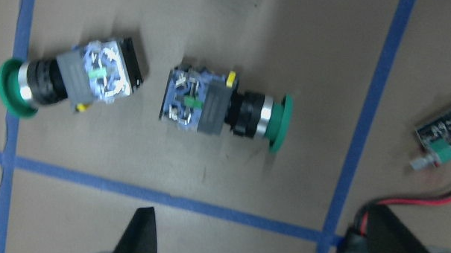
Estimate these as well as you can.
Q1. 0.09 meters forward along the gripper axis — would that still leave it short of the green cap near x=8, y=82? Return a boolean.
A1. False

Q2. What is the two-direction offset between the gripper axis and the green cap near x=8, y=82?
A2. To line the gripper up with the green cap near x=8, y=82 in its own frame, it should move 14.9 centimeters to the left and 5.6 centimeters up.

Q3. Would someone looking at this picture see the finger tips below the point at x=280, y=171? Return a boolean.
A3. True.

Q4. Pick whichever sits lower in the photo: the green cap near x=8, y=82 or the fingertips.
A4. In the photo, the fingertips appear lower than the green cap near x=8, y=82.

